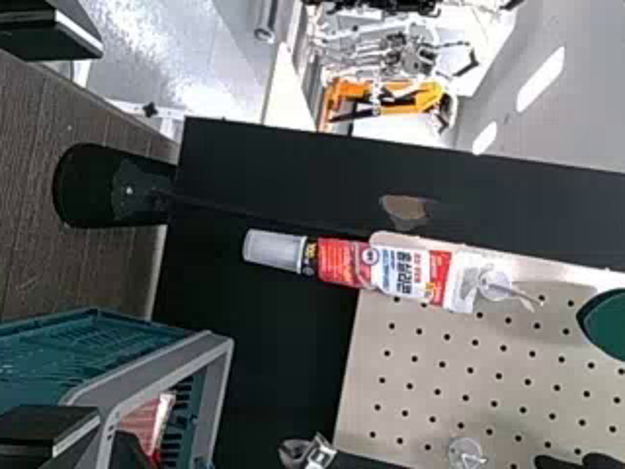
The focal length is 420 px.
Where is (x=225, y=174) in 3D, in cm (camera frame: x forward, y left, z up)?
(56.4, 11.6, 8.0)

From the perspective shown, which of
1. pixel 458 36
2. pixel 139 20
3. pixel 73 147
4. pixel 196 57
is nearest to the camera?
pixel 73 147

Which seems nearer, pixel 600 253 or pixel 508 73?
pixel 600 253

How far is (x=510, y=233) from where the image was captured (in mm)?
501

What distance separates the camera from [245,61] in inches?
91.84

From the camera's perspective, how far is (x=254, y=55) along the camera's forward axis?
7.931 feet

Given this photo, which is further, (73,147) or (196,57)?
(196,57)

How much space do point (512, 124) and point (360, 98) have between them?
1.39m

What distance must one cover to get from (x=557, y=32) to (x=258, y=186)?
3.33 m

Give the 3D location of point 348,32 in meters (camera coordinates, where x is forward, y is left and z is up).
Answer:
(3.446, -0.296, 1.662)

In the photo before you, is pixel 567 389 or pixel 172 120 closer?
pixel 567 389

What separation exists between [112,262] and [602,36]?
308.3cm

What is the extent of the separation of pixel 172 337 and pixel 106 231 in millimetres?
142

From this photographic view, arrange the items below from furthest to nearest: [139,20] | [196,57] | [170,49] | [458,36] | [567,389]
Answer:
[458,36] → [196,57] → [170,49] → [139,20] → [567,389]

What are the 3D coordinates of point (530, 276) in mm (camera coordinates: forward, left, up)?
(443, -230, -44)

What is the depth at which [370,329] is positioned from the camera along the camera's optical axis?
46.0 centimetres

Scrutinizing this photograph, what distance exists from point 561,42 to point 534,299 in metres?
3.23

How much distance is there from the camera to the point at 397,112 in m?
4.07

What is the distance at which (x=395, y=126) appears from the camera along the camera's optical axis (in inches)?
163.40

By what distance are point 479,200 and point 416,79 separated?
12.528 feet

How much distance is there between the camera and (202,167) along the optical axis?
0.57 meters

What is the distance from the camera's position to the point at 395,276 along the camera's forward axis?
0.38 metres

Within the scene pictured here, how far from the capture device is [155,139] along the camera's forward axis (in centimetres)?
51.8
